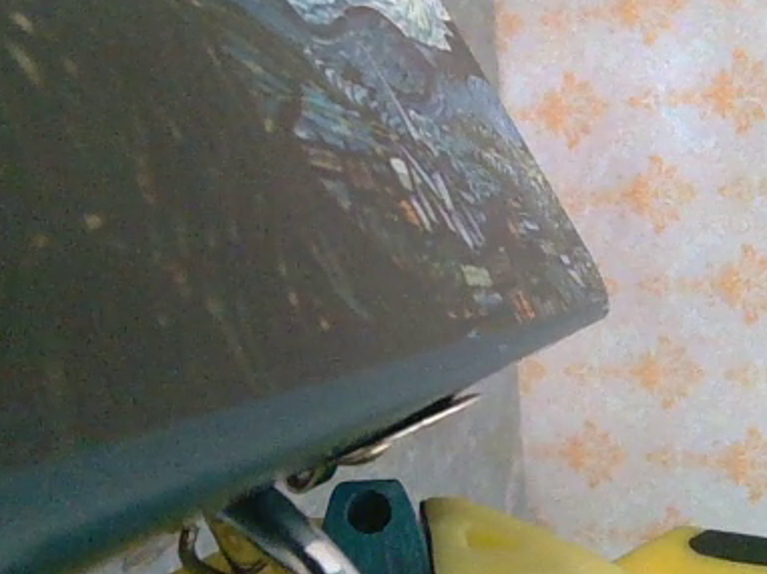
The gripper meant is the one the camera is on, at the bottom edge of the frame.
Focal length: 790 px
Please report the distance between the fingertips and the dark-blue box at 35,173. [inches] About 2.5 inches straight-line.
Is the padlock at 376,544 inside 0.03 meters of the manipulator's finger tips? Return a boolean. true
